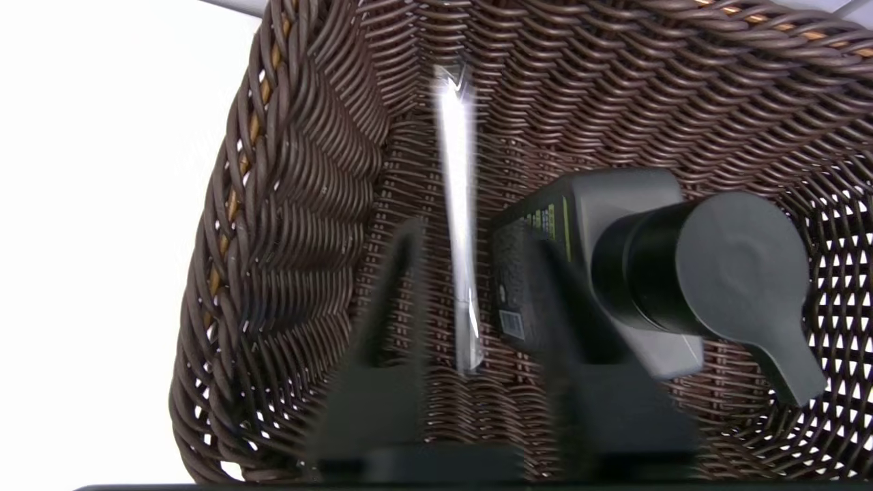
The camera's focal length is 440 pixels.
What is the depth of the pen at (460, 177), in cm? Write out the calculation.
True span ≈ 14.7 cm
Endpoints: (450, 65), (478, 366)
Span in the image = √((478 − 450)² + (366 − 65)²) = 302 px
Distance from the camera = focal length × true span / span in the image = 440 × 14.7 / 302 = 21.4 cm
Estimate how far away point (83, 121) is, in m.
0.231
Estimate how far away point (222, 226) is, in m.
0.128
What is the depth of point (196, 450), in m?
0.124
